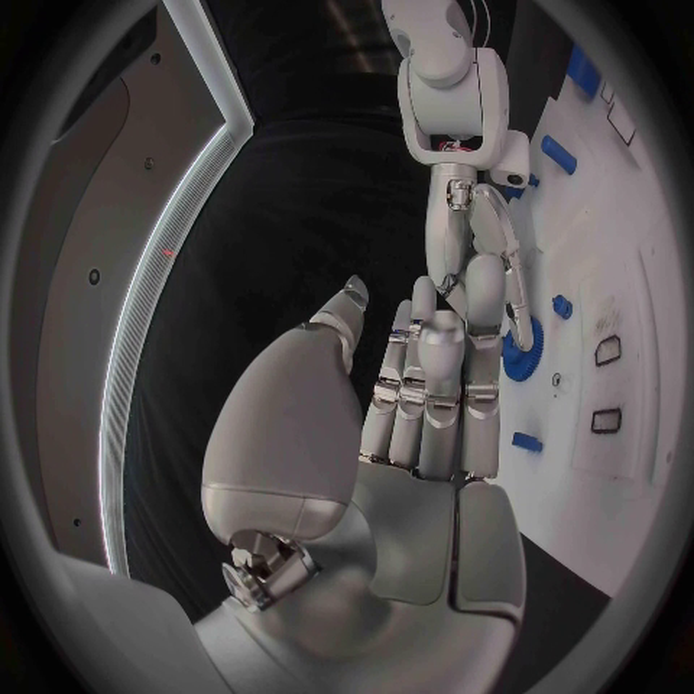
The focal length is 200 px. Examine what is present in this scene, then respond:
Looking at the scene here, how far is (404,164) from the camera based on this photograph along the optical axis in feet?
2.287

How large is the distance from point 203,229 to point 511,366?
1.362 m

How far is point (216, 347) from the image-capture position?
0.680 meters

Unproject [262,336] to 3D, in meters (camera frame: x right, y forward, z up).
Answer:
(-0.312, 0.652, 0.034)

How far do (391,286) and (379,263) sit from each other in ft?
0.260

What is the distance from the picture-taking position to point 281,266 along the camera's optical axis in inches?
27.32

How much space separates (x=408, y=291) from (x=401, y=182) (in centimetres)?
40.3

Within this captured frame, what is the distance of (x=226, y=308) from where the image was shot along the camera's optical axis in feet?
2.318

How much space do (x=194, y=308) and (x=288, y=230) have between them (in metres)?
0.540

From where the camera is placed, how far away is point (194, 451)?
611 mm

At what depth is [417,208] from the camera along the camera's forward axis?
0.644 m

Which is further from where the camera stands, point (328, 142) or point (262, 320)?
point (328, 142)

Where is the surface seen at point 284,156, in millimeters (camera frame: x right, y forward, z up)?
(-366, 848, 846)

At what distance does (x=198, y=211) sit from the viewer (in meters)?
0.912

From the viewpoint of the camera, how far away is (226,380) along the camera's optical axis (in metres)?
0.645

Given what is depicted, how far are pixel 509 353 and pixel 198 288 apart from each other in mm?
1114

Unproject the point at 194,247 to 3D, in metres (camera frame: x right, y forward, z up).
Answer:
(-0.881, 0.843, 0.454)

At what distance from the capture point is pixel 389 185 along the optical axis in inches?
26.89

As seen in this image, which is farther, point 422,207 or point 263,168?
point 263,168

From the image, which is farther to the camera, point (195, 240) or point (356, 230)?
point (195, 240)

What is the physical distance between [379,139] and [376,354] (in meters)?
0.866
